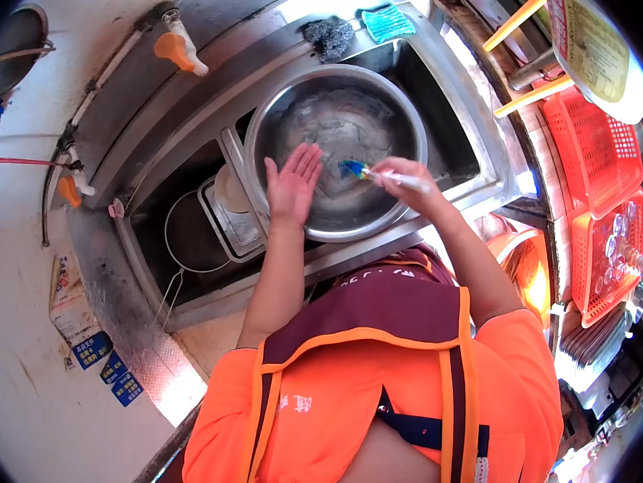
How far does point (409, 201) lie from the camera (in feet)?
1.155

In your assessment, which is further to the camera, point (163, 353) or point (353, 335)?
point (163, 353)

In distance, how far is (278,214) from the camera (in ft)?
1.294

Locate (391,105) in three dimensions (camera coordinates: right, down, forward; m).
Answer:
(0.136, -0.259, 0.407)

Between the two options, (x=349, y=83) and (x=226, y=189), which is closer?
(x=349, y=83)

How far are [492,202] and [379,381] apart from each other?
390mm

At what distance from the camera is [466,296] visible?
0.707 ft

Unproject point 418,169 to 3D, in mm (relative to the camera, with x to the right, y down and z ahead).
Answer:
(145, -108, 339)

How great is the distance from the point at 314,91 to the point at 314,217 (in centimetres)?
27.4

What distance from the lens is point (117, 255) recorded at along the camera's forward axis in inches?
22.77

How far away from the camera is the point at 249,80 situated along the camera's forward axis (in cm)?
42.8

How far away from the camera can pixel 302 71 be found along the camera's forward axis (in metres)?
0.404

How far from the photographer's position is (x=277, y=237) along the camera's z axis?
0.390 metres

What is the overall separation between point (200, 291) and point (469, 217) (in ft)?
4.575

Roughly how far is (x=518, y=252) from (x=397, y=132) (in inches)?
24.97

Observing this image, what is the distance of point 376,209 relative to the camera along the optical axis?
1.620 feet

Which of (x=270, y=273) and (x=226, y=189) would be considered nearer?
(x=270, y=273)

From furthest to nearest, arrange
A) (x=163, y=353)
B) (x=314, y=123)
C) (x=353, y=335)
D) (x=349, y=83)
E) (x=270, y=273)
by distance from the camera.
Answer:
(x=163, y=353)
(x=314, y=123)
(x=349, y=83)
(x=270, y=273)
(x=353, y=335)

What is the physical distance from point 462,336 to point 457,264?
0.548 feet

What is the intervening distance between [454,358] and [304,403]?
131 mm

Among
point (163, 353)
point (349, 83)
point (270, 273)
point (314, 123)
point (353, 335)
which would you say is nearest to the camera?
point (353, 335)

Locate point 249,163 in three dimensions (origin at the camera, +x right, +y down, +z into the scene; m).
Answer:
(-0.144, -0.157, 0.466)

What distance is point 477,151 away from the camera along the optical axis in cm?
37.2
